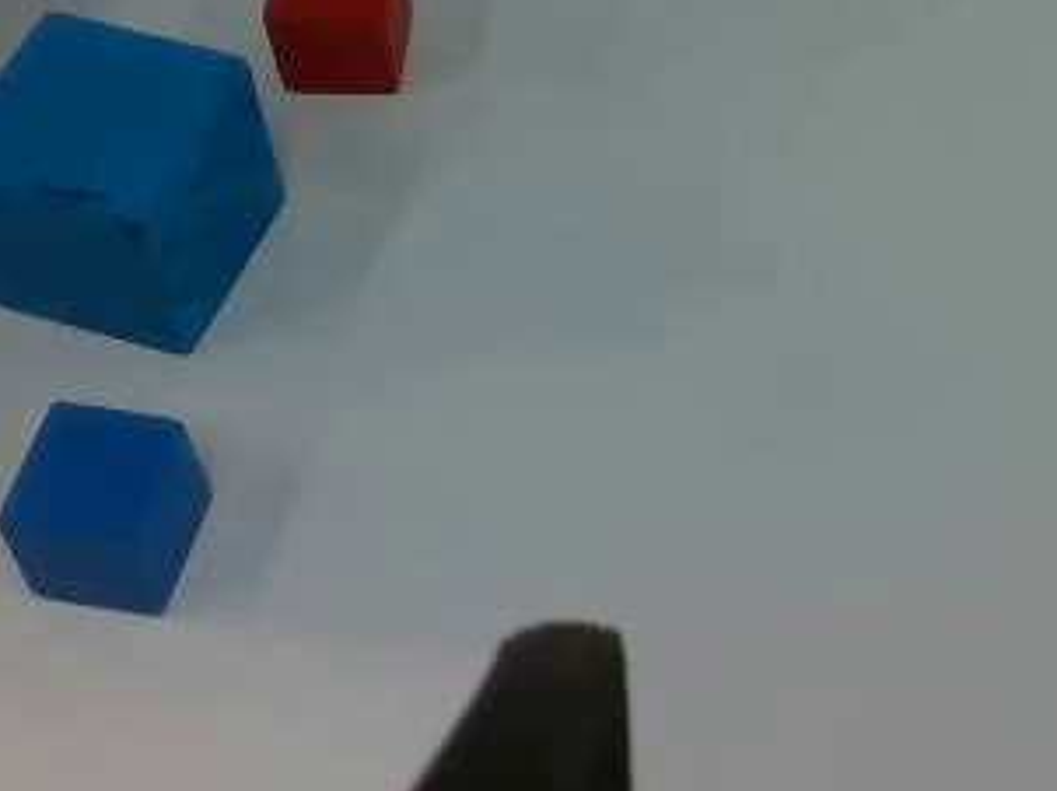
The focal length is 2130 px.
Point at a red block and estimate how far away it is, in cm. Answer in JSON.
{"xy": [341, 8], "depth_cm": 52.0}
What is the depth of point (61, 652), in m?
0.437
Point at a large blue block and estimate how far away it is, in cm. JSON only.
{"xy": [113, 183], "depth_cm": 45.4}
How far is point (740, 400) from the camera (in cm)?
47.9
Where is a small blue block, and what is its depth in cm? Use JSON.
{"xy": [103, 502], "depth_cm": 42.8}
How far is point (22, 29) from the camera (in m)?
0.553
